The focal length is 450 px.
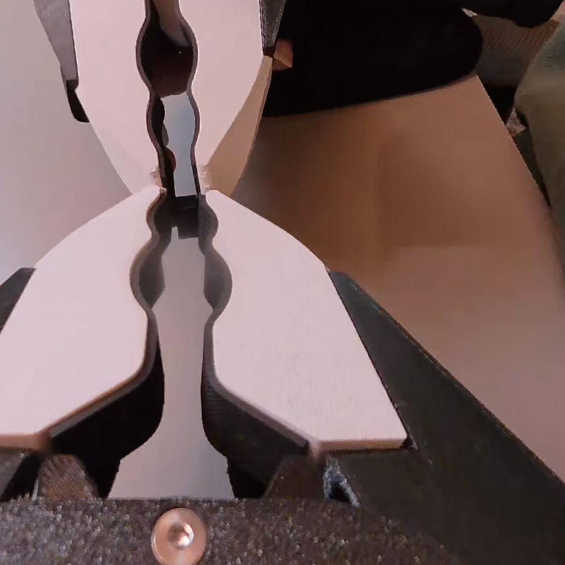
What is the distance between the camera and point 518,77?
1.046 feet

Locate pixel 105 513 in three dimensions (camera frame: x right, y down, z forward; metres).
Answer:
(-0.021, 0.026, 0.051)

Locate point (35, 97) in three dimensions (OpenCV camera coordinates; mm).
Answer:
(-167, -125, 264)

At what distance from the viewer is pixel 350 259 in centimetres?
22.6

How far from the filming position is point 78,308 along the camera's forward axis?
79 millimetres

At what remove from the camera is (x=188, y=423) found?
0.180 meters

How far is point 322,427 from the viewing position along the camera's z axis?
0.071 m

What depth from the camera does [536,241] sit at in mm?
243

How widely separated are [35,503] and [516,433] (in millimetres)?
185

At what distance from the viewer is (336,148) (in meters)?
0.263

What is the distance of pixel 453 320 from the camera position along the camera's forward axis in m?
0.217

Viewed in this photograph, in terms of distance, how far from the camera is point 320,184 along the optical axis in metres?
0.248

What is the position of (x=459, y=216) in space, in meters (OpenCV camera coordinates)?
(0.083, -0.036, 0.246)
